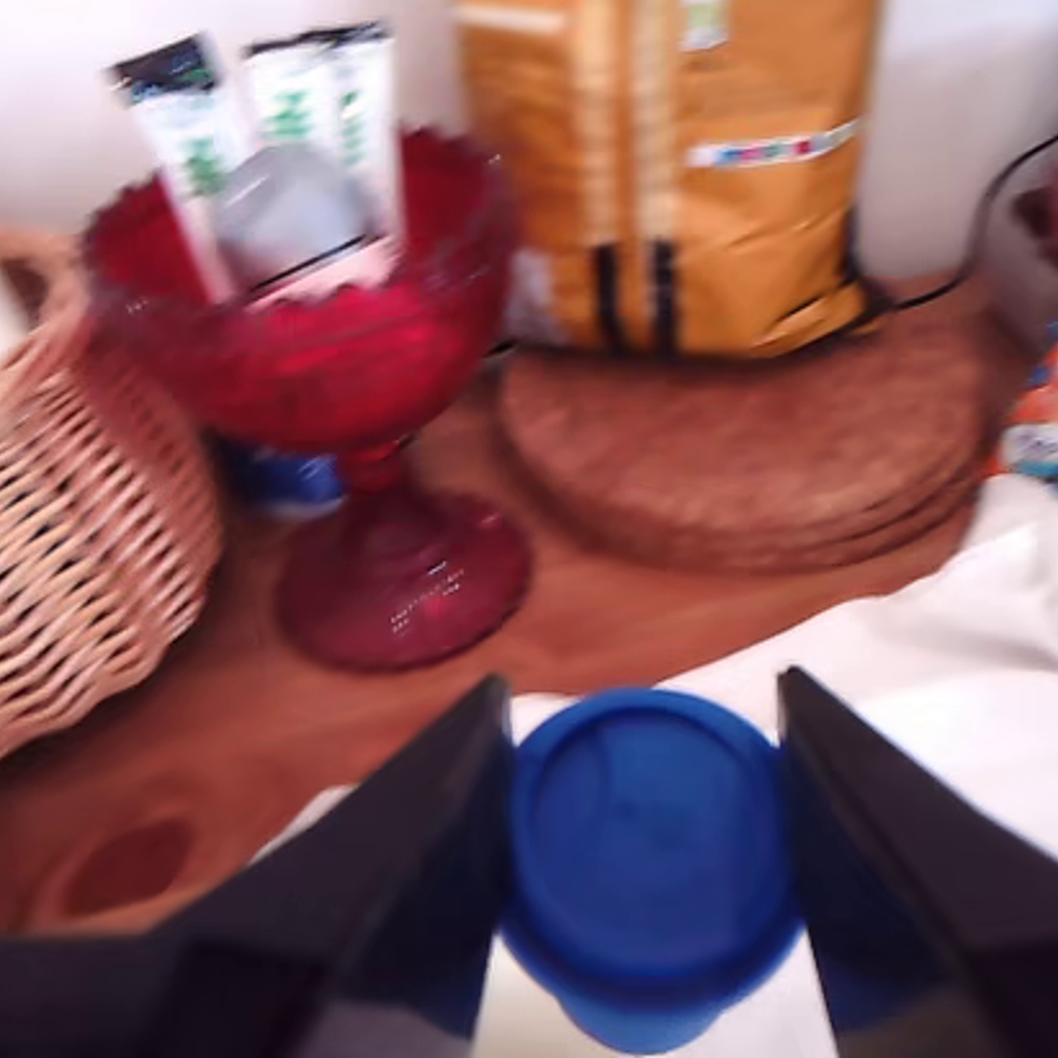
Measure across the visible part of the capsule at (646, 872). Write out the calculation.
Physical size: about 2.8 cm
Edge pixels: (513, 872), (791, 872)
Size in the image = 791 - 513 = 278 px
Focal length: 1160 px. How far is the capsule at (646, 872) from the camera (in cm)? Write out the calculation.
Depth = focal length * physical size / size in the image = 1160 * 2.8 / 278 = 11.7 cm
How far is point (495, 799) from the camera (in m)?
0.116
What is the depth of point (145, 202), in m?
0.414
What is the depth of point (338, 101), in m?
0.397
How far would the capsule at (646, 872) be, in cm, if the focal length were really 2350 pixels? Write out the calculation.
Depth = focal length * physical size / size in the image = 2350 * 2.8 / 278 = 23.7 cm
